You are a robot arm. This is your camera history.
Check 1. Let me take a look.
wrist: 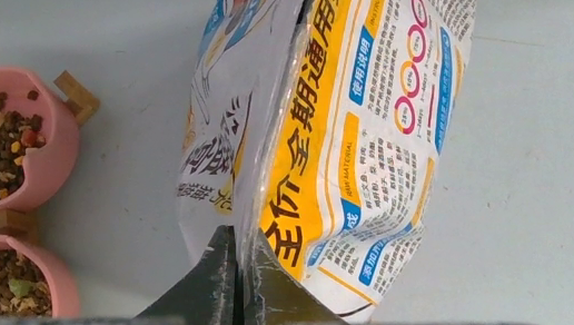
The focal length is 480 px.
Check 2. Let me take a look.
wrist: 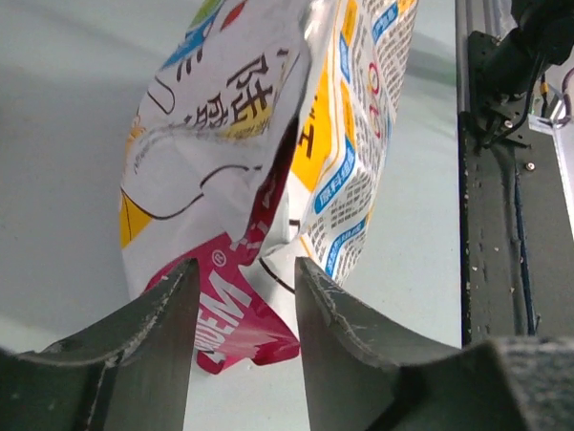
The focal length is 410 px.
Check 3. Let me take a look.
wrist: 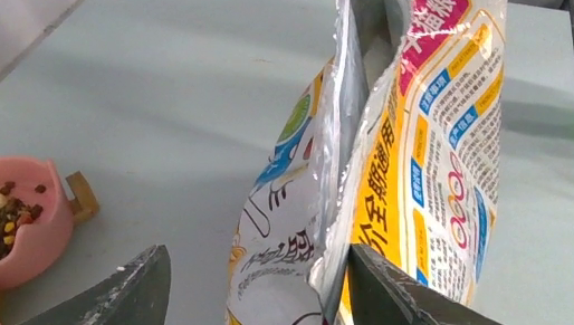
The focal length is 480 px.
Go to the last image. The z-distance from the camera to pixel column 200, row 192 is 49.4 cm.
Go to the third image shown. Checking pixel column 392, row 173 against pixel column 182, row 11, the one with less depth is pixel column 392, row 173.
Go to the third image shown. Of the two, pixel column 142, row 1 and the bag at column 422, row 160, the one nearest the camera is the bag at column 422, row 160.
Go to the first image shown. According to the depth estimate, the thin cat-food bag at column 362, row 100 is 20.4 cm from the camera.
